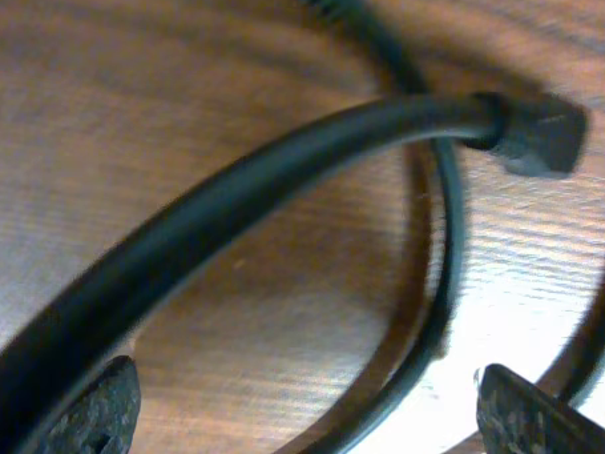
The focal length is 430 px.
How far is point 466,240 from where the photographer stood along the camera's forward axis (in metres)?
0.10

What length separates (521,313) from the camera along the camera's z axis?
10.7 cm

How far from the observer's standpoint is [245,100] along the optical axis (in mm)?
91

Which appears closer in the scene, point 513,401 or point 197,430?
point 513,401

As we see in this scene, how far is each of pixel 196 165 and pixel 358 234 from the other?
1.54 inches

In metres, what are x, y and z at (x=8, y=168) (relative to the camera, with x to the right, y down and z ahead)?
(-0.061, -0.012, 0.090)

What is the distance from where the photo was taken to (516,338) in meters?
0.11

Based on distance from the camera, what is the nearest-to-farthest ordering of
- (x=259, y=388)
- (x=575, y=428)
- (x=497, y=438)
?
(x=575, y=428), (x=497, y=438), (x=259, y=388)

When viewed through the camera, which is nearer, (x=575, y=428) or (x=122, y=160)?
(x=575, y=428)

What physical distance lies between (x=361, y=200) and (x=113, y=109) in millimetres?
56

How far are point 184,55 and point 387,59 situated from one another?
0.140ft

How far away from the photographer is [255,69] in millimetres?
90

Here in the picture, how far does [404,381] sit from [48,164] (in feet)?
0.31

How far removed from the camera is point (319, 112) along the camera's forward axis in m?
0.09

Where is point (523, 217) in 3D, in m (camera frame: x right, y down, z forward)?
(0.053, -0.002, 0.102)

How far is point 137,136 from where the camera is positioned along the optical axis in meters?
0.09

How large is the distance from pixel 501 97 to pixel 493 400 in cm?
6.3

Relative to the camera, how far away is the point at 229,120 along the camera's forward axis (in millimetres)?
92

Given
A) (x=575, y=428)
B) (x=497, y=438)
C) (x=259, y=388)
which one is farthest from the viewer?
(x=259, y=388)

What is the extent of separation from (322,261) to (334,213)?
0.01 m

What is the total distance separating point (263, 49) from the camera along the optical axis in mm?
89

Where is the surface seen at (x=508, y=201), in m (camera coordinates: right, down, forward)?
(0.049, -0.006, 0.101)
